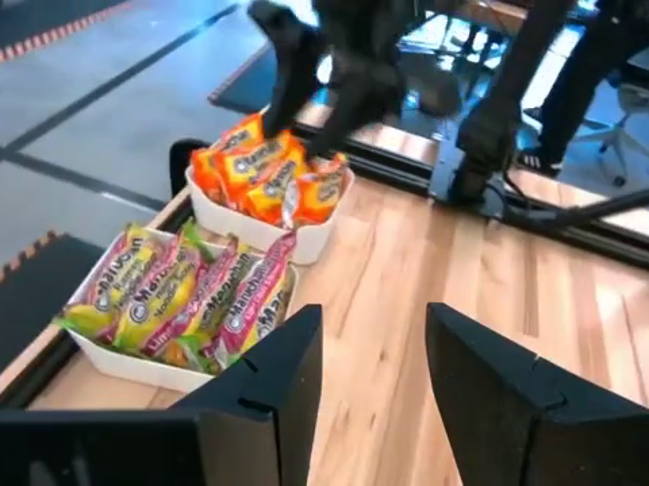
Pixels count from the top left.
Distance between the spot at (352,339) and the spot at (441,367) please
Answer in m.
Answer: Approximately 0.439m
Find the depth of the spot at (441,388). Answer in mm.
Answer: Approximately 92mm
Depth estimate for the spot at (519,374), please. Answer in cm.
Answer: Approximately 6.7cm
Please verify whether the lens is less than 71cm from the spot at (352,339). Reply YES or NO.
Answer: YES
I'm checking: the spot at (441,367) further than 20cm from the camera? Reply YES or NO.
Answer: NO
